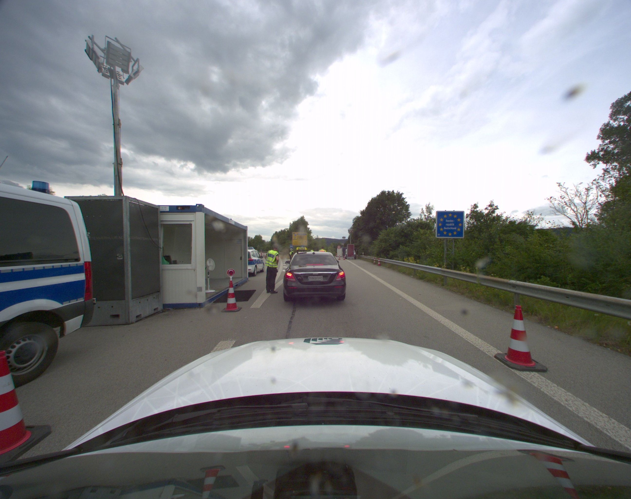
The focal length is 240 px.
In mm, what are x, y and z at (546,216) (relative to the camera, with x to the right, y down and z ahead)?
(12957, -1785, 13497)

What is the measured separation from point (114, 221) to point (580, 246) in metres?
11.9

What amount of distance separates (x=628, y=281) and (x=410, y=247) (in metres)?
16.4

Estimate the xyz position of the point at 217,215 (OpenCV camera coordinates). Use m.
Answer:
(-3.34, -1.03, 7.67)

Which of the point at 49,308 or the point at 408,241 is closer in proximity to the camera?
the point at 49,308

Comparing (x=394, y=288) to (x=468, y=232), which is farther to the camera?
(x=468, y=232)

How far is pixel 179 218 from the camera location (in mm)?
6428

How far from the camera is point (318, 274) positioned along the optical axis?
6306mm

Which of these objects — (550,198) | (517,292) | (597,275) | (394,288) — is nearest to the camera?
(517,292)

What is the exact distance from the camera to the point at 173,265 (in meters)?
6.46

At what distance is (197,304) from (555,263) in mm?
11731

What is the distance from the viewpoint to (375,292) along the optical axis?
8.36m

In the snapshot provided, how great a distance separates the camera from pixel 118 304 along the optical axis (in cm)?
503

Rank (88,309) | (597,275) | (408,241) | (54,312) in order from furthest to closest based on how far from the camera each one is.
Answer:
(408,241) > (597,275) > (88,309) > (54,312)

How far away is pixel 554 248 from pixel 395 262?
1048cm

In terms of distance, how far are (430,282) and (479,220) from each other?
5.83m

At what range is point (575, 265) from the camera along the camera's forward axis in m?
6.64

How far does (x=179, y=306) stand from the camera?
638cm

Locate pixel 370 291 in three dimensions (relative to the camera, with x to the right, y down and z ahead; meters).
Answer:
(1.81, 1.54, 8.40)

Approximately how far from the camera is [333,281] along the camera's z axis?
627 cm

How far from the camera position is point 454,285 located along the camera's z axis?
9569 mm

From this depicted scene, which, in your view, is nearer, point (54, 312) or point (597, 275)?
point (54, 312)

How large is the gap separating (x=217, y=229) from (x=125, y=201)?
289 inches
